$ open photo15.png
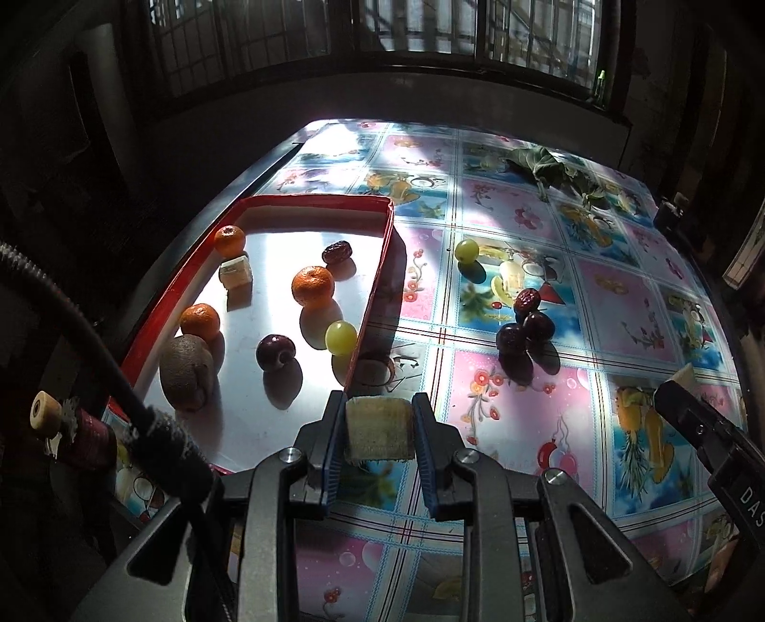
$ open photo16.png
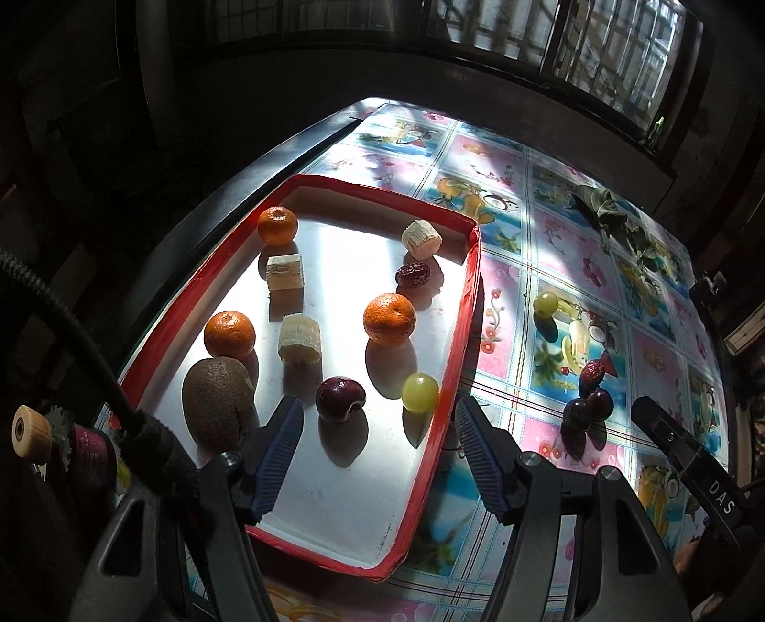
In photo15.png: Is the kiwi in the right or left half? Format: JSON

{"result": "left"}

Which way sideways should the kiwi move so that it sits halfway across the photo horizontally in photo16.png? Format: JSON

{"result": "right"}

